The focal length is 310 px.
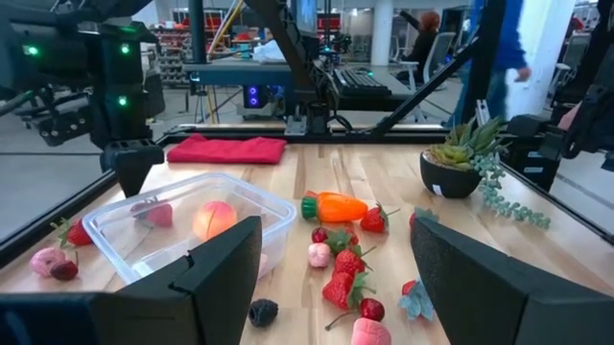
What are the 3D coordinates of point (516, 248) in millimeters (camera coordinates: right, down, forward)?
(258, 92, 384)

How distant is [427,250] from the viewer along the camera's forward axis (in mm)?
95

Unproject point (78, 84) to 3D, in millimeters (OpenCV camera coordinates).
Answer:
(-243, -95, 323)

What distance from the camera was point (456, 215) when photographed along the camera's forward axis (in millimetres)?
455

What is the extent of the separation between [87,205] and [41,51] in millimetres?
276

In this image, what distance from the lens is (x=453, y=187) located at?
0.478 meters

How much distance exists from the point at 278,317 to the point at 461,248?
250 millimetres

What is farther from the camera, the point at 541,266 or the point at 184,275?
the point at 541,266

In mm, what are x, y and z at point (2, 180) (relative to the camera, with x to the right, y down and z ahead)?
(-2500, 45, 2503)

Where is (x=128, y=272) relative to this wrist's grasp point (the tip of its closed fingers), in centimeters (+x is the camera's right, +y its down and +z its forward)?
(-16.0, 6.2, 14.5)

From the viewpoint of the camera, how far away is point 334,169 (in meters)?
0.620

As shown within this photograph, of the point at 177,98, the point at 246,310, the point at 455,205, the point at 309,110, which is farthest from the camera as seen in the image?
the point at 177,98

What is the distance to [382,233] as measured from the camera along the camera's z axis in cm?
41.7

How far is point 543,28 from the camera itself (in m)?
2.565

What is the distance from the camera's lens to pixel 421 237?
0.325ft

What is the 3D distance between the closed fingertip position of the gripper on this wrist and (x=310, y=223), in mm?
329

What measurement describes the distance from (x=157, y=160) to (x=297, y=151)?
14.44 inches

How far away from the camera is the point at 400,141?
0.771 m

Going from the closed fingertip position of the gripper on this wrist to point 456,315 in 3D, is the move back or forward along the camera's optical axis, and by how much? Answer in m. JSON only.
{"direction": "back", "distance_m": 0.029}

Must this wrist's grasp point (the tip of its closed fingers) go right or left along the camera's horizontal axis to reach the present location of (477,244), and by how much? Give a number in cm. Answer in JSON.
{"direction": "right", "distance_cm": 3.4}

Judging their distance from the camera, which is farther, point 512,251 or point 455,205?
point 455,205

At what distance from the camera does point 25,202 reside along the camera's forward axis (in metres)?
2.189

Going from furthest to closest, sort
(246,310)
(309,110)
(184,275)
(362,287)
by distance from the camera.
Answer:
(309,110)
(362,287)
(246,310)
(184,275)

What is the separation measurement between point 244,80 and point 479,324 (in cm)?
110.0

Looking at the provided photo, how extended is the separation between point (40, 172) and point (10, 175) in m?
0.226

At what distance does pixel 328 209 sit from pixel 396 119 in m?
0.432

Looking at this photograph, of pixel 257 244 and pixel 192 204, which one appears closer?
pixel 257 244
